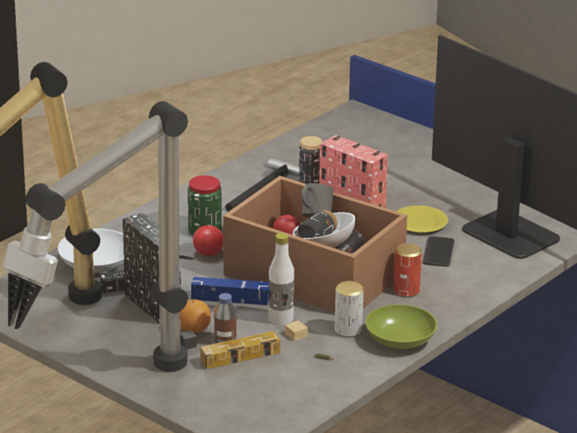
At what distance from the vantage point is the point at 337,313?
4854 mm

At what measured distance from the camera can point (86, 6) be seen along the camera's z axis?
7.73 m

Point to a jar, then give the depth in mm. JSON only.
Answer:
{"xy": [204, 203], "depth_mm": 5236}

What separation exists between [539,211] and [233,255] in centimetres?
80.3

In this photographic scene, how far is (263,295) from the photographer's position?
498.5 centimetres

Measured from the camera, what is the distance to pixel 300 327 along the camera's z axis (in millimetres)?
4863

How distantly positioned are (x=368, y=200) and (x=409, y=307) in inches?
18.63

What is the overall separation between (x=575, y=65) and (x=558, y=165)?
9.323ft

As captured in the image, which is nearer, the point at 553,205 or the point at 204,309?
the point at 204,309

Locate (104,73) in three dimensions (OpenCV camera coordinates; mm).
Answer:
(-720, -556, 7905)

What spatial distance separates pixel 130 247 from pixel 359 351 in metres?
0.62

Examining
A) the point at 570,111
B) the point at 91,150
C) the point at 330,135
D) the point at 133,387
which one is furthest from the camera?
the point at 91,150

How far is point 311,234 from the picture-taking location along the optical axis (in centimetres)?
499.3

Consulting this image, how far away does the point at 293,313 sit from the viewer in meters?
4.93

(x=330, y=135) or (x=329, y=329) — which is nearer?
(x=329, y=329)

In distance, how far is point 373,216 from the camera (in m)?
5.11

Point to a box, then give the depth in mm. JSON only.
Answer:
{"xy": [231, 287], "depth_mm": 4986}

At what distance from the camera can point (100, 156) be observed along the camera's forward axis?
437.7 centimetres

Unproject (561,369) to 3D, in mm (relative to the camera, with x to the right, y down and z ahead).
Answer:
(794, 444, 5888)
